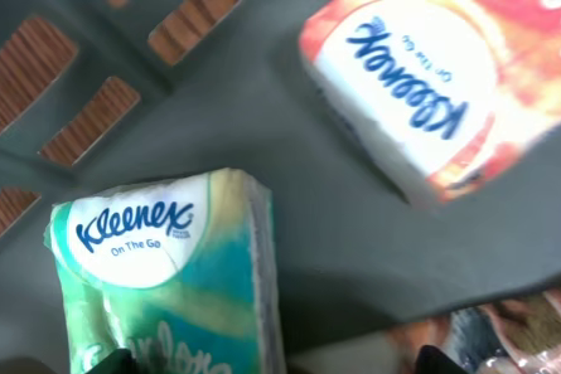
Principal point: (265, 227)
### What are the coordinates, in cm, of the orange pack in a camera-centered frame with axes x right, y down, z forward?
(3.6, -3.0, 8.0)

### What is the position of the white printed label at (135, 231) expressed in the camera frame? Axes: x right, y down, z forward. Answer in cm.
(-2.7, 0.1, 8.5)

